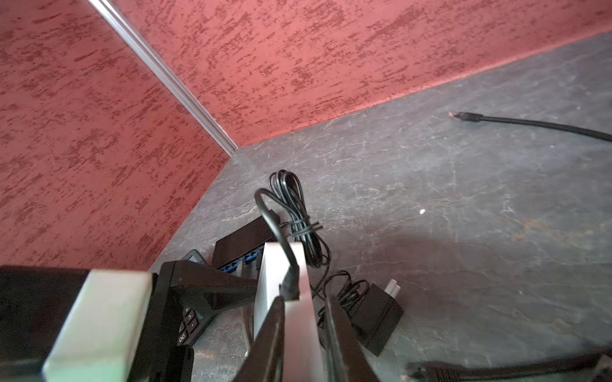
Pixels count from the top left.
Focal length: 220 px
Break down the path from the hand to the black plug seen at (377,313) into its three gripper-frame parts.
A. 7 centimeters right / 11 centimeters down / 7 centimeters forward
B. 7 centimeters left / 11 centimeters down / 7 centimeters forward
C. 7 centimeters left / 11 centimeters up / 7 centimeters forward
D. 7 centimeters right / 11 centimeters up / 7 centimeters forward
A. 7 centimeters right / 11 centimeters down / 7 centimeters forward
